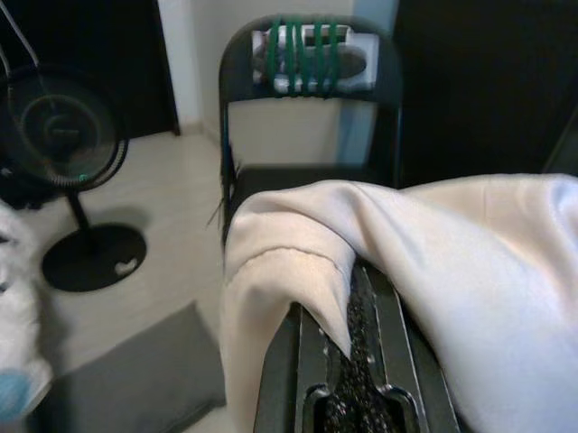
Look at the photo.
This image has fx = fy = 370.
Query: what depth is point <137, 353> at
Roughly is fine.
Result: The range from the camera to point <137, 353> is 88 centimetres.
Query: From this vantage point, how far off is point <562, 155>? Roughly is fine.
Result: From where the picture was taken, point <562, 155> is about 74 centimetres away.
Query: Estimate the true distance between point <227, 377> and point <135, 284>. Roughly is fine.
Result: Between point <227, 377> and point <135, 284>, the distance is 109 centimetres.
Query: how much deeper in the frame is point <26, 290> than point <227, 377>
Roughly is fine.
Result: Relative to point <227, 377>, point <26, 290> is further back by 52 centimetres.
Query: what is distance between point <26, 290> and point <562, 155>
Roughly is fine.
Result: Taking depth into account, point <26, 290> and point <562, 155> are 104 centimetres apart.
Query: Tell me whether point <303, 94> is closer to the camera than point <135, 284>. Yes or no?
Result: Yes
